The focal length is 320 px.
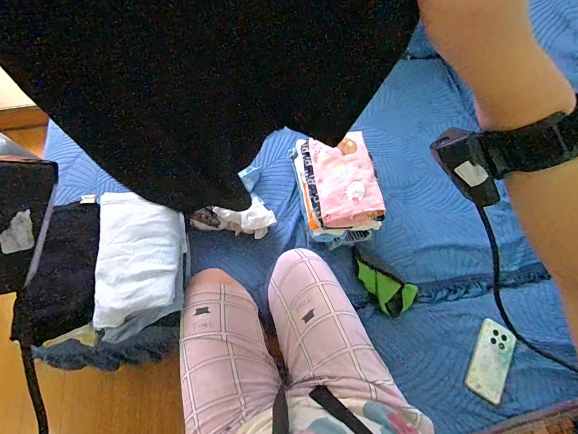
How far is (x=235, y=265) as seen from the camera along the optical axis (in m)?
0.825

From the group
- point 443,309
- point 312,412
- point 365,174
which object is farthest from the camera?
point 443,309

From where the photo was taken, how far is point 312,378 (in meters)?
0.597

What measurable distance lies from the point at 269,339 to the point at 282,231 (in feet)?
0.864

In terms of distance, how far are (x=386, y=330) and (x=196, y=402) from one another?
447 mm

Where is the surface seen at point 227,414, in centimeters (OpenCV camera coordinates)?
(-10.2, 32.5, 54.4)

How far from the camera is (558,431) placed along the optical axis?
0.707m

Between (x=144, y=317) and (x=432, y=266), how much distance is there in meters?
0.691

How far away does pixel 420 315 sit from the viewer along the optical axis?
31.53 inches

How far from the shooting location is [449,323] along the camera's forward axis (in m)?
0.802

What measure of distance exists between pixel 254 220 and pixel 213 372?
0.343m

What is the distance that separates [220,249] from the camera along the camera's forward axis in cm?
82.5

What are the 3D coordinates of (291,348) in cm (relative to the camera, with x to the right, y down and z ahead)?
(0.4, 26.3, 66.1)

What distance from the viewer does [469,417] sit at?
71.7 centimetres

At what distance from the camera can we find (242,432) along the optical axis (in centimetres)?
52.7

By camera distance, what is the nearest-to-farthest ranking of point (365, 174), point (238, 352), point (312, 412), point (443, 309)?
point (312, 412)
point (238, 352)
point (365, 174)
point (443, 309)

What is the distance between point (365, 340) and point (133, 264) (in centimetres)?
46.7

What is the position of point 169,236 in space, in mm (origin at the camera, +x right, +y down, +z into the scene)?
(-250, 40, 660)

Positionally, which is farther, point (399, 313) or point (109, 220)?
point (399, 313)

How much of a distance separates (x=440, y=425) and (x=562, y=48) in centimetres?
93.6

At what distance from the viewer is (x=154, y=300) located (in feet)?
1.985

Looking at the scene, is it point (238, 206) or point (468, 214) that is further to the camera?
point (468, 214)

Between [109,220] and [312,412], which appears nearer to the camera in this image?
[312,412]
